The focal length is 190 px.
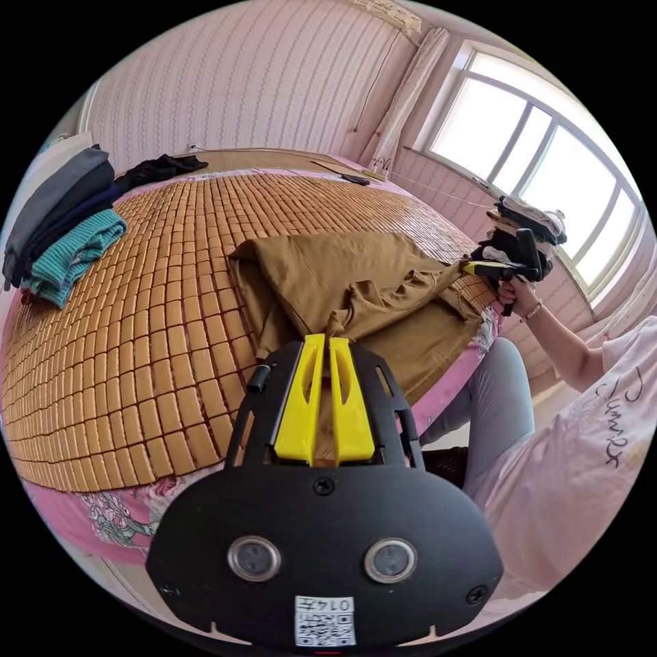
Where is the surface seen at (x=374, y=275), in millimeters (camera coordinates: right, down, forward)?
(84, -118, 362)

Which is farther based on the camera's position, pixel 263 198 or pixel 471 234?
pixel 471 234

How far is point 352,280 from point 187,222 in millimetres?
423

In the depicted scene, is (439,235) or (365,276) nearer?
(365,276)

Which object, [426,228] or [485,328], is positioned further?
[426,228]

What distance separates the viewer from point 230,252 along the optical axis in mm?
314

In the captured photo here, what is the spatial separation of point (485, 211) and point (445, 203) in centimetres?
41.6

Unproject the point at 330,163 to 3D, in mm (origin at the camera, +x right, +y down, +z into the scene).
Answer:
(-2, -1356, 1155)

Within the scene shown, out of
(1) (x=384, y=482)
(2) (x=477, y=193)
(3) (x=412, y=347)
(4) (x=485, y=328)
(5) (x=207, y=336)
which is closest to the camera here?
(1) (x=384, y=482)

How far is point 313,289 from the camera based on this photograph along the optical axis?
29.1cm

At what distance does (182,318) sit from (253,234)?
9.85 inches

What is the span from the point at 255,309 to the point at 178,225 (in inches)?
13.37

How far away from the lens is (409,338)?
0.31m

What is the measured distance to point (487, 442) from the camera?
14.46 inches

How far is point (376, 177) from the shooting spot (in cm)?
121.1

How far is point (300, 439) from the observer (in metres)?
0.06

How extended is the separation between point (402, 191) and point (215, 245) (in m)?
1.47

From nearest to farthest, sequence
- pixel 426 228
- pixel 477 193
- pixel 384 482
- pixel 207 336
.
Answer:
pixel 384 482 < pixel 207 336 < pixel 426 228 < pixel 477 193

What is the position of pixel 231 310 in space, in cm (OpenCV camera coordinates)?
(-14.1, -3.6, 25.1)

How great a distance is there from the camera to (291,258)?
306 millimetres

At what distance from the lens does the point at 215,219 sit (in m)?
0.37

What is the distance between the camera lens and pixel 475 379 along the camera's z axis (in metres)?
0.48

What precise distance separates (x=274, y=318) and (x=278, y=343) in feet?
0.13
